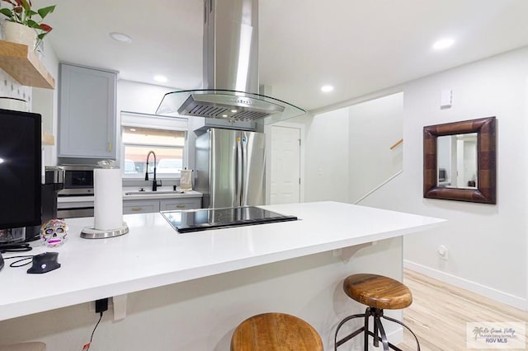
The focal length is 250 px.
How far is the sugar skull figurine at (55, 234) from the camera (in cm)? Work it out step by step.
Edge pixels: (54, 219), (54, 246)
Actual span ≈ 10.5 cm
Apparent span = 246 - 219 = 27 px
Depth = focal length * actual span / apparent span = 250 * 10.5 / 27 = 97.2 cm
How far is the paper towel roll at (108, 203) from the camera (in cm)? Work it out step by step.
Edge pixels: (108, 168), (108, 229)
Actual span ≈ 26.7 cm
Apparent span = 229 - 168 = 61 px
Depth = focal length * actual span / apparent span = 250 * 26.7 / 61 = 109.4 cm
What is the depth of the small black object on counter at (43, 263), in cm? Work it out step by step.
Edge pixels: (27, 270), (60, 264)
Actual span ≈ 10.1 cm
Apparent span = sqrt((60 - 27)^2 + (270 - 264)^2) = 34 px
Depth = focal length * actual span / apparent span = 250 * 10.1 / 34 = 74.3 cm
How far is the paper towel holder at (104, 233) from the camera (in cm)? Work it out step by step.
Edge pixels: (79, 235), (128, 228)
Actual span ≈ 21.7 cm
Apparent span = sqrt((128 - 79)^2 + (235 - 228)^2) = 49 px
Depth = focal length * actual span / apparent span = 250 * 21.7 / 49 = 110.7 cm
